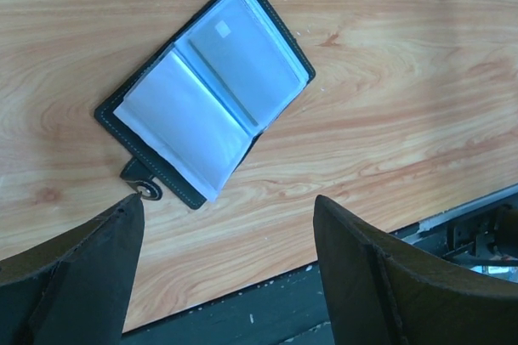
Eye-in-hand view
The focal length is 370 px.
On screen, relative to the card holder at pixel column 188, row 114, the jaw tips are lower.
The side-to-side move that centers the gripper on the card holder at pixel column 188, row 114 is 2.9 cm left.
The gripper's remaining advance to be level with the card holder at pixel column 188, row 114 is 10.7 cm.
